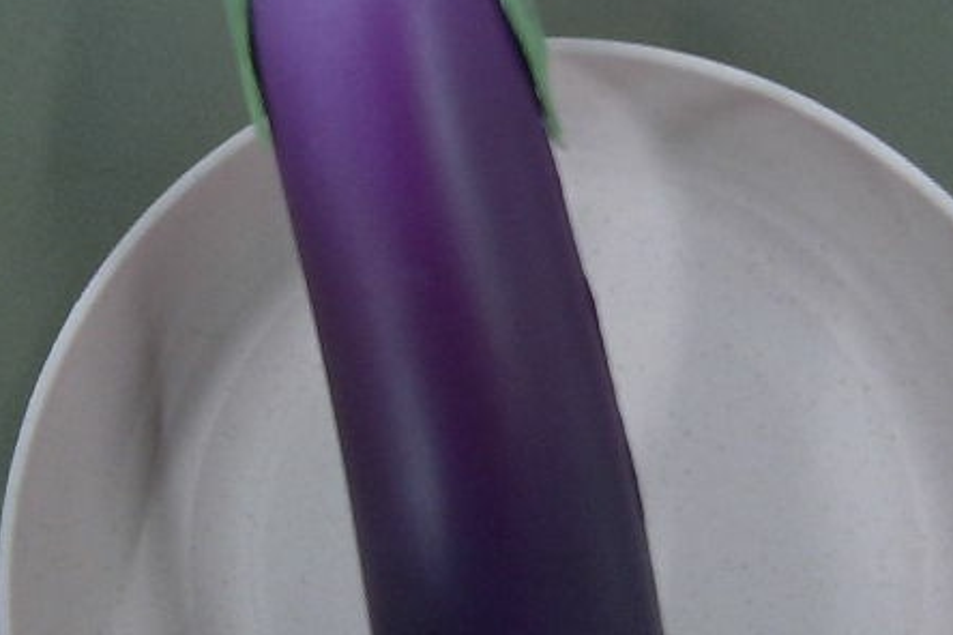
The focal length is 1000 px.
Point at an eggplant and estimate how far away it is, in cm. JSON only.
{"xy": [441, 337], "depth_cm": 11.5}
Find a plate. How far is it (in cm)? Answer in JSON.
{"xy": [889, 423], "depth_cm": 19.1}
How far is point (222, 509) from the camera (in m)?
0.205
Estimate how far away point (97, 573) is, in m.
0.195
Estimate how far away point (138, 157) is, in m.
0.215
